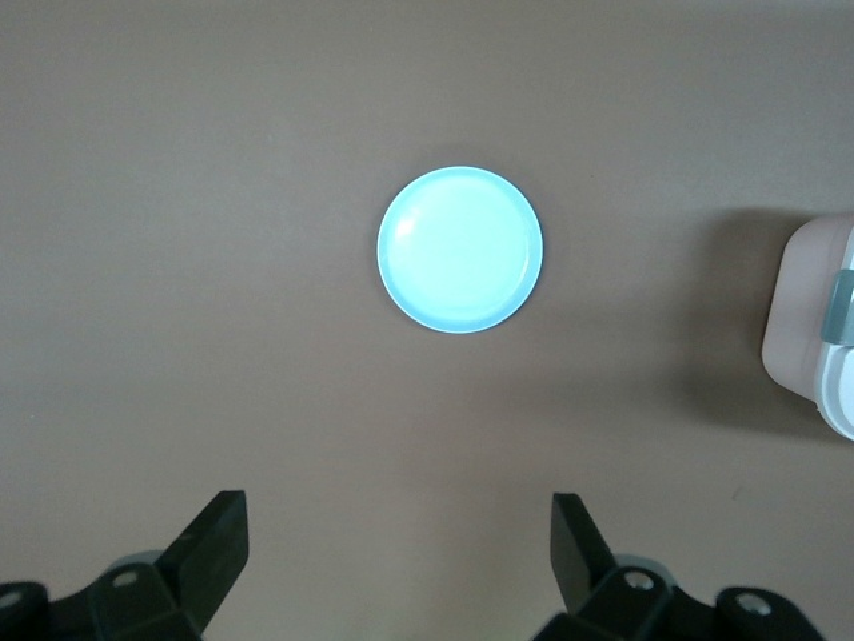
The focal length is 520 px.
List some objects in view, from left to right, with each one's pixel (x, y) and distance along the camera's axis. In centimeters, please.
light blue round lid: [461, 249], 59.0 cm
clear plastic food container: [807, 347], 49.8 cm

